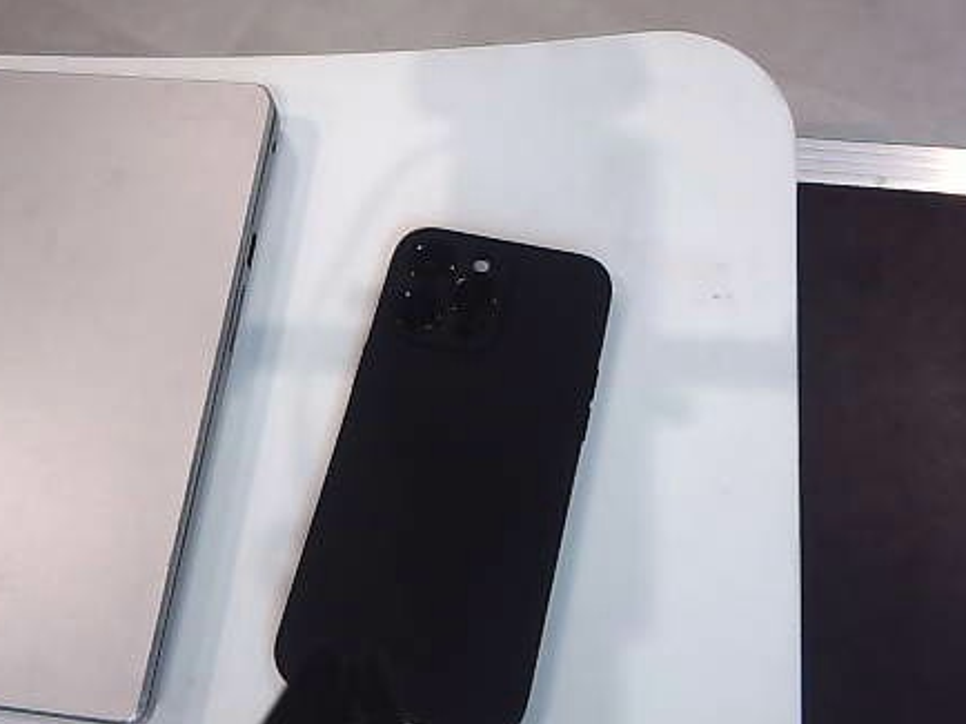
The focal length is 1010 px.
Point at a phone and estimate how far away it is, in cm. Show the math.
Position in the image: (424, 575)
Endpoints: (332, 455), (569, 506)
Apparent size = √((569 - 332)² + (506 - 455)²) = 242 px
True size ≈ 7.9 cm
Depth = focal length · true size / apparent size = 1010 · 7.9 / 242 = 33.0 cm
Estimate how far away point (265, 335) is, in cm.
36.7
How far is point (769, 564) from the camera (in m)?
0.32
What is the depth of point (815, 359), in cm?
52.3
